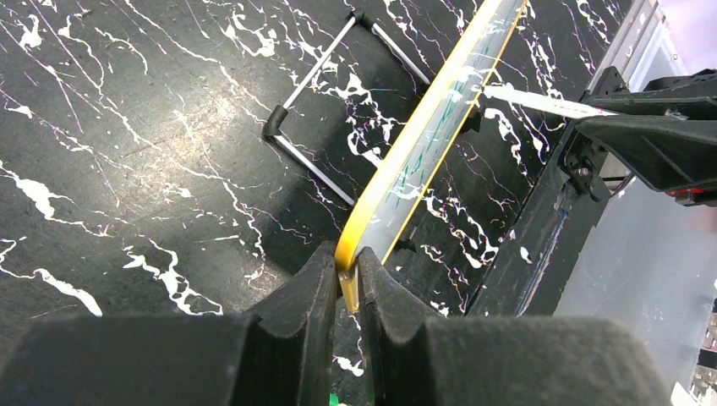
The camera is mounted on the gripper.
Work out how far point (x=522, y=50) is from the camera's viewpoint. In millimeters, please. Somewhere near 443 mm.
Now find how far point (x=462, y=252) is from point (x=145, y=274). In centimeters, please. Just about 29.3 cm.
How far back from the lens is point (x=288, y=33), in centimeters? Depth: 30.5 cm.
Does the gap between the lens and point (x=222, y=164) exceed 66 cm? nope
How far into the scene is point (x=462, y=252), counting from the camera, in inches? Looks like 15.2 in.
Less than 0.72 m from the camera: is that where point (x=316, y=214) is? yep
